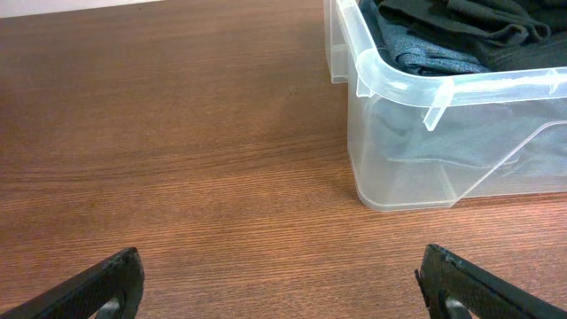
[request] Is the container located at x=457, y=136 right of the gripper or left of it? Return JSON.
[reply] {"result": "right"}
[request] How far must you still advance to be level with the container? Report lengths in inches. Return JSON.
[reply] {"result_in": 3.3}
